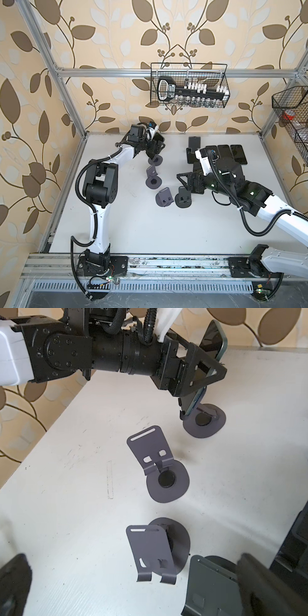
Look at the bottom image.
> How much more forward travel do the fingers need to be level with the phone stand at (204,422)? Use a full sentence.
The axial distance from the jaws to the phone stand at (204,422) is 34.9 centimeters.
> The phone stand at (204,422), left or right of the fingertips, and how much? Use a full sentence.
To be in line with the phone stand at (204,422), the fingertips should slide 15.2 centimeters to the right.
